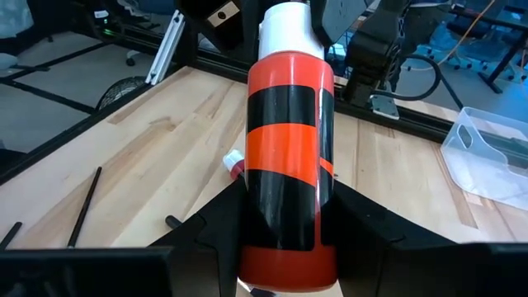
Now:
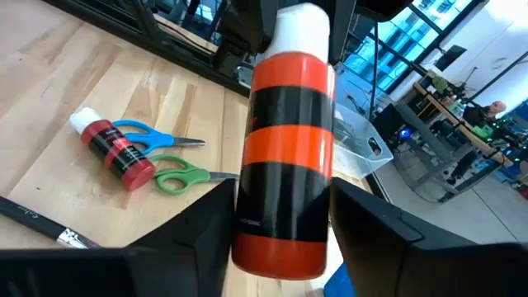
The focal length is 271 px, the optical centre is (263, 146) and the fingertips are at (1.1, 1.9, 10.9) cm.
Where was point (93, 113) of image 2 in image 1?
[238, 154]
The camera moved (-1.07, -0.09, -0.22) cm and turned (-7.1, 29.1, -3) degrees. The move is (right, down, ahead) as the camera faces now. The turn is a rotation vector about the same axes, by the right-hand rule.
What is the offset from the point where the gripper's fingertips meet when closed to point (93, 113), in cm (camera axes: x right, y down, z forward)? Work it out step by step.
Same point in image 1: (238, 154)
Lens distortion: small, but the point shifts too little to triangulate reliably
Depth by eye ≈ 28.1 cm
Right of the camera ≈ -17.8 cm
Down from the camera ≈ -3.4 cm
From the fingertips = (right, down, depth) − fingertips = (-17.8, -3.4, 28.1) − (1.1, 1.9, 10.9) = (-18.9, -5.3, 17.2) cm
Would closing now pinch that exact spot? no
